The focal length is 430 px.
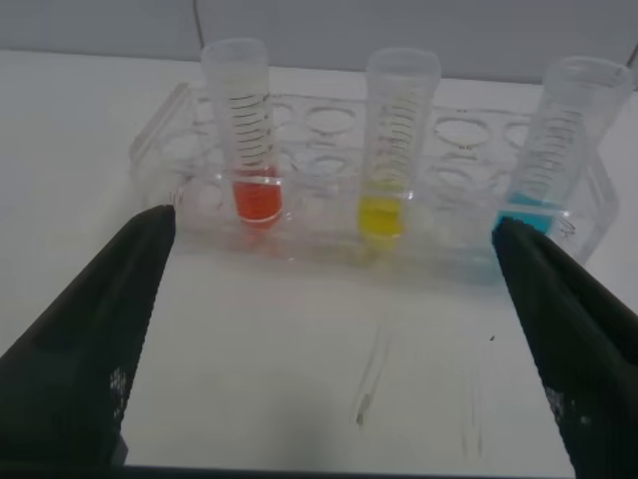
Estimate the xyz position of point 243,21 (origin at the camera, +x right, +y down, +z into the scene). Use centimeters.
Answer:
(-7.3, -21.0, 41.4)

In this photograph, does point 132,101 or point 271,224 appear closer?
point 271,224

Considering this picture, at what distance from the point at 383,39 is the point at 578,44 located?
16.8 centimetres

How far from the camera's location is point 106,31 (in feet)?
1.440

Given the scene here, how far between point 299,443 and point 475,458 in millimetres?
78

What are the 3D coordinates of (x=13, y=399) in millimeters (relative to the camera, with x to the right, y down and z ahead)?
(-48, 25, 64)

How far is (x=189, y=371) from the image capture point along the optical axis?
8.50 inches

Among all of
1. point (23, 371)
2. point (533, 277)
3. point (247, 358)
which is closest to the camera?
point (23, 371)

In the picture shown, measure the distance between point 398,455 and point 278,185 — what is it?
144 mm

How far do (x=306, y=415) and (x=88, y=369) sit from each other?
147 millimetres

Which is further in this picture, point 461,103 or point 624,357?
point 461,103

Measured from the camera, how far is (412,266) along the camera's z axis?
264 mm

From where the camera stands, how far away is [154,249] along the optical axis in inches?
4.13

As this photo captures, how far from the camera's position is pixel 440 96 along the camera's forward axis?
15.83 inches

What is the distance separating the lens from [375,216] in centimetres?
23.7

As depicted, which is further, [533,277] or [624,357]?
[533,277]

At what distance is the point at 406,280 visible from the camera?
25.8cm

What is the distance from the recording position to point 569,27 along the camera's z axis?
37.5 centimetres

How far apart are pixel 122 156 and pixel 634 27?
1.418 ft

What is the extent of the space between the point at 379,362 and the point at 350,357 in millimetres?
15

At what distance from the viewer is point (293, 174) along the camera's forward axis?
0.232 m

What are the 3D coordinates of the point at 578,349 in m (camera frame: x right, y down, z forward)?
(0.050, 0.021, 0.085)

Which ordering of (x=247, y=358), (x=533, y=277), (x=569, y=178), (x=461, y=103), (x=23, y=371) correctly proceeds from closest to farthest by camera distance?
(x=23, y=371) < (x=533, y=277) < (x=569, y=178) < (x=247, y=358) < (x=461, y=103)
